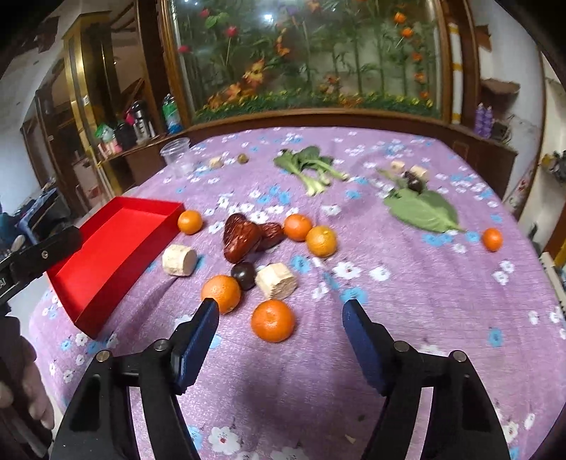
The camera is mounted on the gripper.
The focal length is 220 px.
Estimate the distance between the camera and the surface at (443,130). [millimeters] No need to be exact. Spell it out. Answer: Nine hundred thirty-six millimetres
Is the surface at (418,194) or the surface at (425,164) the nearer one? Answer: The surface at (418,194)
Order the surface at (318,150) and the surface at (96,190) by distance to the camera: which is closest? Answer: The surface at (318,150)
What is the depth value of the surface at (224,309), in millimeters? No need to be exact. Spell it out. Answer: One hundred seventy-seven millimetres
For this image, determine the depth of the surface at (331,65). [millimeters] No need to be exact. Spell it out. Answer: Nine hundred fifty-eight millimetres
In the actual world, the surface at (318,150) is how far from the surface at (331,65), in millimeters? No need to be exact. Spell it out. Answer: One thousand eighty-three millimetres
